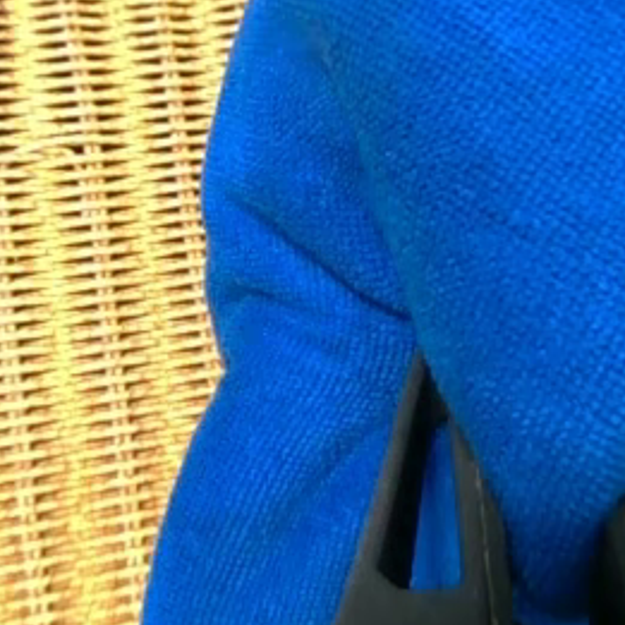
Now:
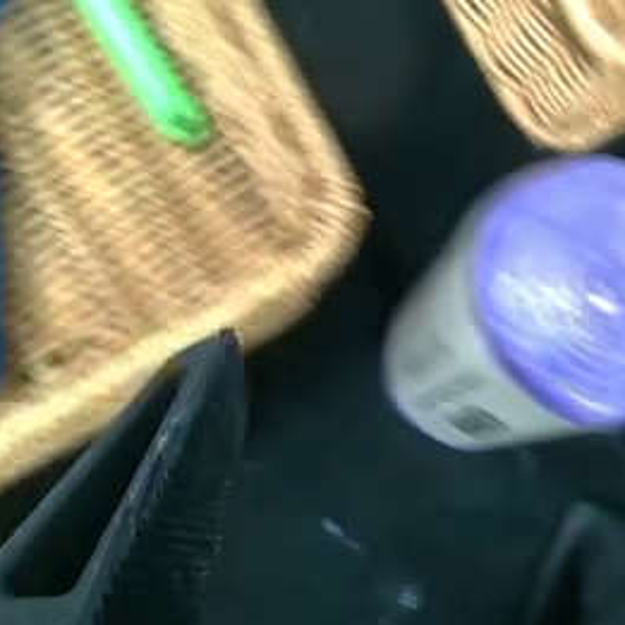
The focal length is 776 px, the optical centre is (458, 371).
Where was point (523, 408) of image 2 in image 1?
out of view
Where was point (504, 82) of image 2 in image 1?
out of view
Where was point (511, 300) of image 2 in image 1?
out of view
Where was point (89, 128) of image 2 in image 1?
out of view
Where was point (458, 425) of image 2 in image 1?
out of view
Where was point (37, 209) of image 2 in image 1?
hidden
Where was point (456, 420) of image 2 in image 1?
out of view
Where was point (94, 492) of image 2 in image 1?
on the gripper
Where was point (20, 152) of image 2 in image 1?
hidden
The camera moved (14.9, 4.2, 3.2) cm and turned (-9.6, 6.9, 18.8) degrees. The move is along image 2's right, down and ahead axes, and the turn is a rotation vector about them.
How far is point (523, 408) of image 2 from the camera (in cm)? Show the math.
Match in image 1: out of view, so can't triangulate
Depth: about 19.0 cm
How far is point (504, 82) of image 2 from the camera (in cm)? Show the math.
Match in image 1: out of view, so can't triangulate
Depth: about 29.6 cm
